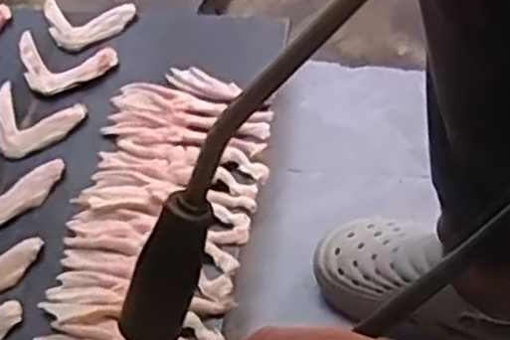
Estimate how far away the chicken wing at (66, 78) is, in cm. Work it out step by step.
Endpoints: (18, 44), (118, 64)
True size ≈ 12.9 cm
Apparent size = √((118 - 18)² + (64 - 44)²) = 102 px
Focal length ≈ 750 px
Distance from the camera = focal length × true size / apparent size = 750 × 12.9 / 102 = 94.9 cm
